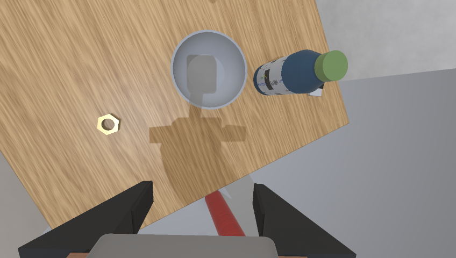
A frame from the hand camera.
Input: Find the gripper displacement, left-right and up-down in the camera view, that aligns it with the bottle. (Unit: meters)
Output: Right: 0.099 m / up: 0.069 m
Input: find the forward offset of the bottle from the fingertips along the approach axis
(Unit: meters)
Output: 0.133 m
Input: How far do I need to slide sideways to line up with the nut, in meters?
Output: Left: 0.155 m
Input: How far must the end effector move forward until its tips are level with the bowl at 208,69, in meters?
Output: 0.233 m
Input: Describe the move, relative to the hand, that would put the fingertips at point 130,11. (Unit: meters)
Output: Left: 0.116 m / up: 0.149 m / forward: 0.222 m
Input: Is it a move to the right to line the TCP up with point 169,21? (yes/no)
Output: No
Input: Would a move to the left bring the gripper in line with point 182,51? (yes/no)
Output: Yes
